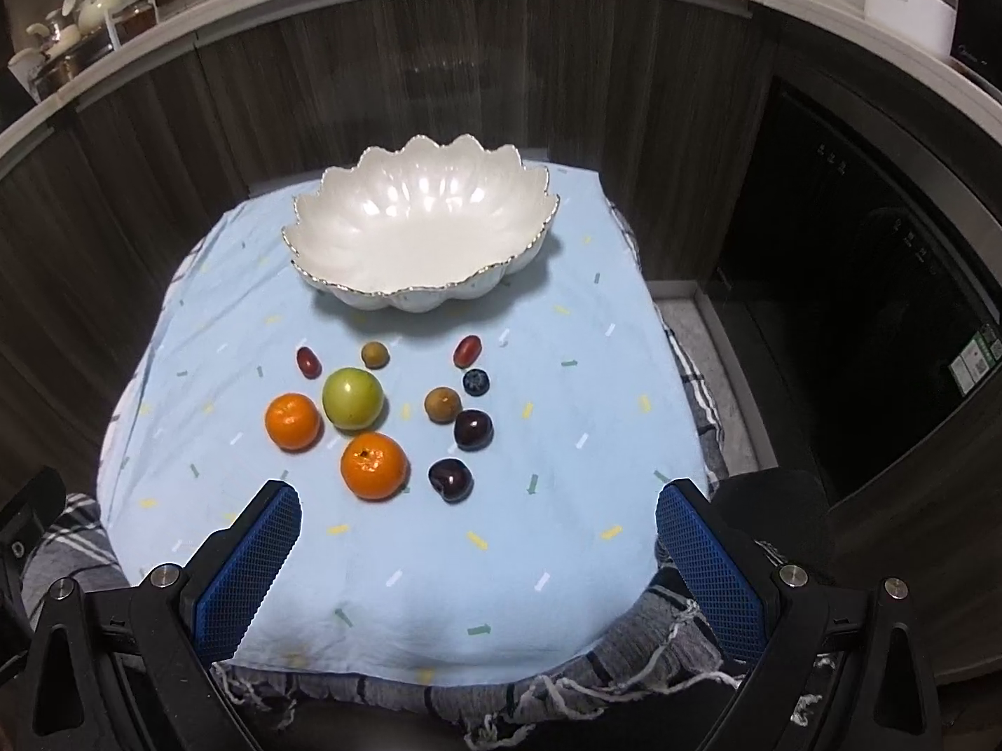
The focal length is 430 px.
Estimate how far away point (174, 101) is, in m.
0.544
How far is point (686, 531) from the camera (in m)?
0.088
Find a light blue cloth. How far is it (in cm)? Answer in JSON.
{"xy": [542, 433], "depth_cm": 32.6}
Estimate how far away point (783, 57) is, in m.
0.460
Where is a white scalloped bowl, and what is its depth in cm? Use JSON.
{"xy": [424, 230], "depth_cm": 49.4}
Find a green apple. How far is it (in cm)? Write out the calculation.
Pixel: (351, 396)
Edges: (321, 390), (382, 410)
Size in the image = √((382 − 321)² + (410 − 390)²) = 64 px
Physical size ≈ 5.0 cm
Distance = focal length × physical size / size in the image = 430 × 5.0 / 64 = 33.6 cm
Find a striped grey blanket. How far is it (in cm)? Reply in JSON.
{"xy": [648, 653], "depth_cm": 17.2}
